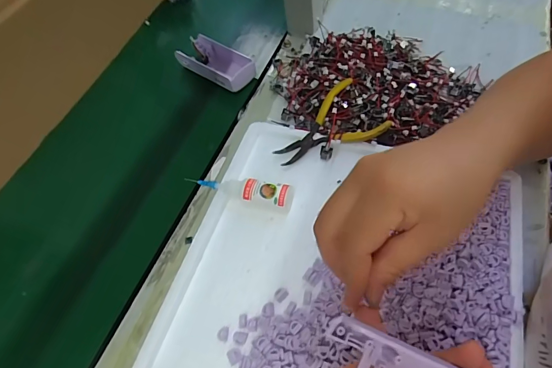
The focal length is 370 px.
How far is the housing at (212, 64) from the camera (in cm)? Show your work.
Edge pixels: (176, 50), (245, 86)
Actual span across the view ≈ 10.1 cm
Span in pixels = √((245 - 176)² + (86 - 50)²) = 78 px
Distance from the camera = focal length × actual span / span in pixels = 370 × 10.1 / 78 = 47.9 cm
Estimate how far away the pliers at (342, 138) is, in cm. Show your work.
Edge pixels: (273, 152), (352, 78)
Actual span across the view ≈ 11.1 cm
Span in pixels = √((352 - 273)² + (152 - 78)²) = 108 px
Distance from the camera = focal length × actual span / span in pixels = 370 × 11.1 / 108 = 38.0 cm
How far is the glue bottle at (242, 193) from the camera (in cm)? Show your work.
Edge pixels: (187, 178), (291, 204)
Actual span across the view ≈ 10.1 cm
Span in pixels = √((291 - 187)² + (204 - 178)²) = 107 px
Distance from the camera = focal length × actual span / span in pixels = 370 × 10.1 / 107 = 34.9 cm
